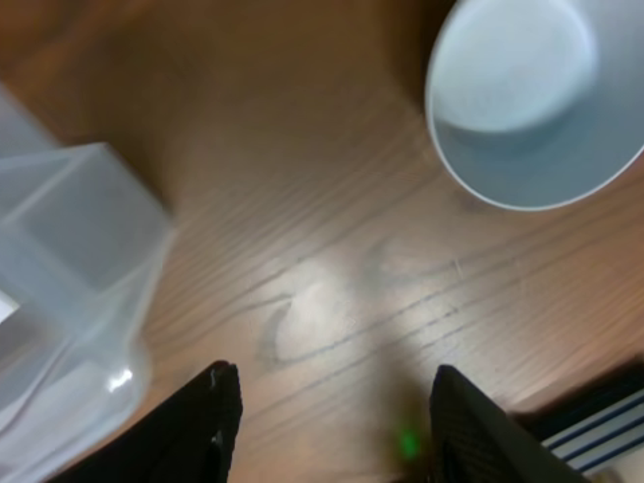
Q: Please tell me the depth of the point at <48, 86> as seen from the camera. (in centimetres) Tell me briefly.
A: The camera sees the point at <48, 86> at a depth of 22.5 centimetres.
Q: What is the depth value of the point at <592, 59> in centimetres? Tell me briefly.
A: The camera is separated from the point at <592, 59> by 23.2 centimetres.
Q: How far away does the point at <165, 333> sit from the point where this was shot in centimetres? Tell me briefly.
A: The depth of the point at <165, 333> is 28.8 centimetres.
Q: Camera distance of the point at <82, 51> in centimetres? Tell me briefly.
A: Seen from the camera, the point at <82, 51> lies at a depth of 22.0 centimetres.
